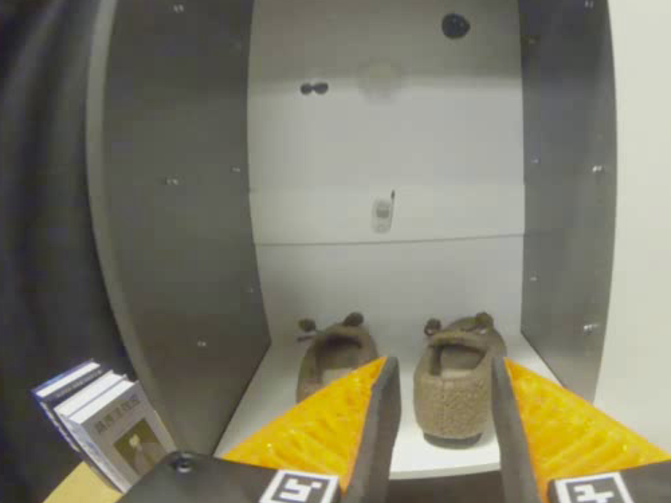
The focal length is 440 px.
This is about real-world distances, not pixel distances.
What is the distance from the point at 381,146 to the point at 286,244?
0.186 metres

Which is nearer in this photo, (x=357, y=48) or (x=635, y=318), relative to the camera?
(x=635, y=318)

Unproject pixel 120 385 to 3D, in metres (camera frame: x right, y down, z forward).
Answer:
(-0.340, 0.236, 0.580)

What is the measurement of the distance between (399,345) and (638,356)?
35.3 cm

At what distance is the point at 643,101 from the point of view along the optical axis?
0.665 ft

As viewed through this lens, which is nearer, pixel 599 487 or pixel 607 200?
pixel 599 487

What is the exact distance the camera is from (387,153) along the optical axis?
522 mm

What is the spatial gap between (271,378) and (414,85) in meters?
0.435

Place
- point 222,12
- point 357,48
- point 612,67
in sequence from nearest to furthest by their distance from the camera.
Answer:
point 612,67 < point 222,12 < point 357,48

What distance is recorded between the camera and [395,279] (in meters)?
0.564

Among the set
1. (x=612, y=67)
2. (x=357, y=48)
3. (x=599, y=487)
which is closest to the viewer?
(x=599, y=487)

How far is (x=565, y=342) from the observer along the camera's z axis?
387mm

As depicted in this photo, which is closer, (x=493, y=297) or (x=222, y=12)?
(x=222, y=12)

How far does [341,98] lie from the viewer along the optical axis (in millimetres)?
511

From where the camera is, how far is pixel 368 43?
49.0 centimetres

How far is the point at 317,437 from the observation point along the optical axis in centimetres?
10.5

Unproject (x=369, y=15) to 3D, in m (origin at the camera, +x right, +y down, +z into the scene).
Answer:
(0.025, -0.336, 0.480)

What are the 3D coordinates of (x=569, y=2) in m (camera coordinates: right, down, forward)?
(0.197, -0.257, 0.291)

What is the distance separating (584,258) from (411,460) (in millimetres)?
253

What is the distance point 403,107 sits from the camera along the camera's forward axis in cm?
50.6

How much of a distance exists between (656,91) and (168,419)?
1.384 ft

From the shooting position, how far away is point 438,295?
564 mm

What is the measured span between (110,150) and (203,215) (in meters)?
0.158
